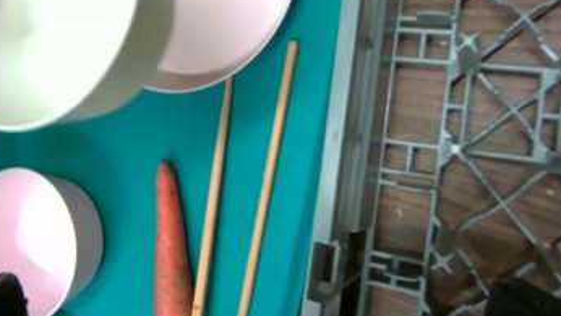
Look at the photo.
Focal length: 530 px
In this image, the closer of the teal tray at pixel (104,153) and the carrot to the gripper's fingertips is the carrot.
As viewed by the camera, the gripper fingers sit, relative to the dish rack at pixel (550,153), on the left.
depth from camera, the dish rack at pixel (550,153) vs the teal tray at pixel (104,153): closer
Looking at the image, the carrot is positioned relative to the dish rack at pixel (550,153) in this vertical direction: down.
